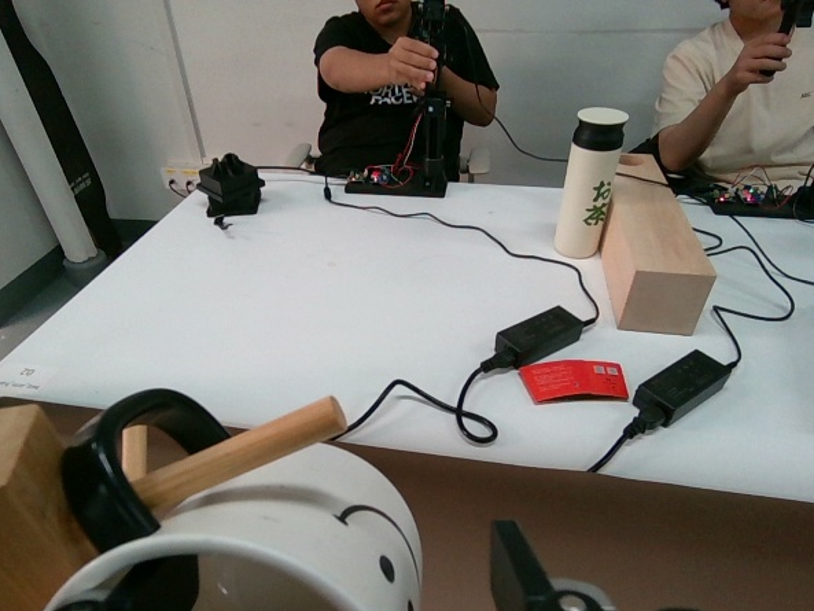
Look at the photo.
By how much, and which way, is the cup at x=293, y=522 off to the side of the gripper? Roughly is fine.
left 0.01 metres
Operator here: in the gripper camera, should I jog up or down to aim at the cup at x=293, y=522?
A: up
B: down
A: up
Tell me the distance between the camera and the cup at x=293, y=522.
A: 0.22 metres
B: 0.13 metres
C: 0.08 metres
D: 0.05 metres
B: 0.13 metres
